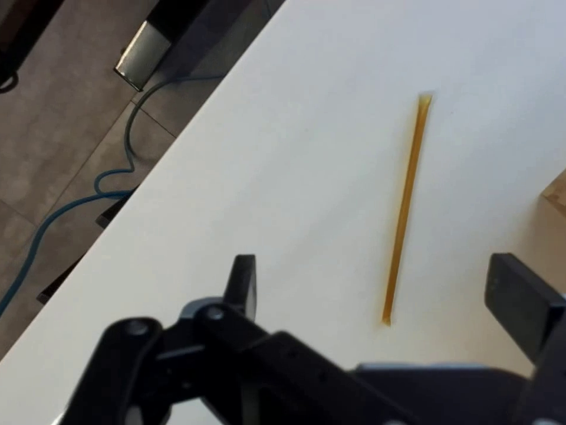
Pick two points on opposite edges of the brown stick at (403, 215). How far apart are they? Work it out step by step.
Actual span: about 16.6 cm
Endpoints: (384, 323), (426, 93)
Span in the image = sqrt((426 - 384)^2 + (323 - 93)^2) = 234 px
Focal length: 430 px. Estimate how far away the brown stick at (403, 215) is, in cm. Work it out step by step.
Depth = focal length * actual span / span in the image = 430 * 16.6 / 234 = 30.5 cm
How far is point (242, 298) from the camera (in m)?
0.126
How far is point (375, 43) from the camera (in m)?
0.259
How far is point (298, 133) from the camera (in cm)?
27.8
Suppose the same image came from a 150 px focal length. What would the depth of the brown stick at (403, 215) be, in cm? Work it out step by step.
Depth = focal length * actual span / span in the image = 150 * 16.6 / 234 = 10.6 cm
